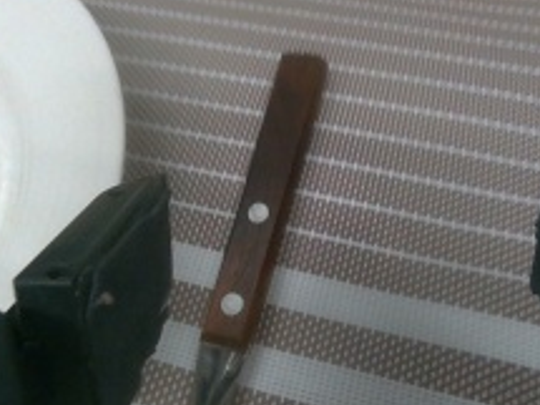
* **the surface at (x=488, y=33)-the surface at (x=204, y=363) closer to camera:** the surface at (x=204, y=363)
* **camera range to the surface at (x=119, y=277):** 7.8 cm
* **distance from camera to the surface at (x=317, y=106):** 18.1 cm
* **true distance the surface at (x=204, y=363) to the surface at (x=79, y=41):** 9.8 cm
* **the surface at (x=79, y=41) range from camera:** 16.0 cm
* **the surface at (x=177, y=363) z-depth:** 14.8 cm
